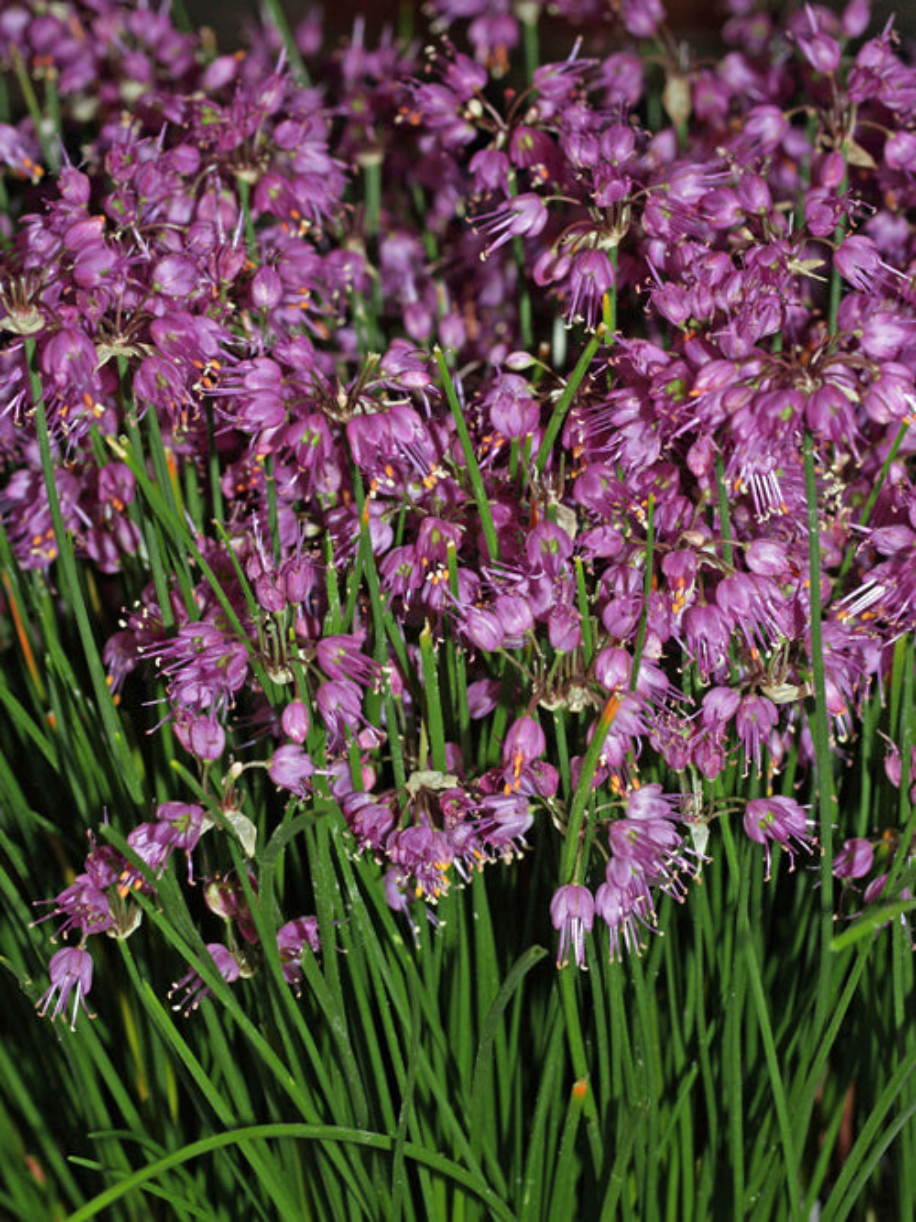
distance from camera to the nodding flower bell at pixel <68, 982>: 268 millimeters
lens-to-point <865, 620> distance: 278 millimeters
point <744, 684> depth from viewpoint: 270 millimeters
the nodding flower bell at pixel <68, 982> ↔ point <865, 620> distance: 127 millimeters
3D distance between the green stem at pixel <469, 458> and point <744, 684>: 53 millimeters
